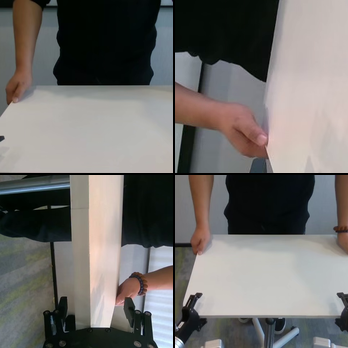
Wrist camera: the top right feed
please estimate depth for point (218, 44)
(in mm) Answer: Roughly 591 mm
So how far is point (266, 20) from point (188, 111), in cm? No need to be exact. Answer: Roughly 24 cm
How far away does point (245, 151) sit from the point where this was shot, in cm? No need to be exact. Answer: Roughly 43 cm
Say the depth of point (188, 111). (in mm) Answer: Roughly 467 mm
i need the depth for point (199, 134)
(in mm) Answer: Roughly 1348 mm
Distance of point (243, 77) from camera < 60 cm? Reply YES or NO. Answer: NO
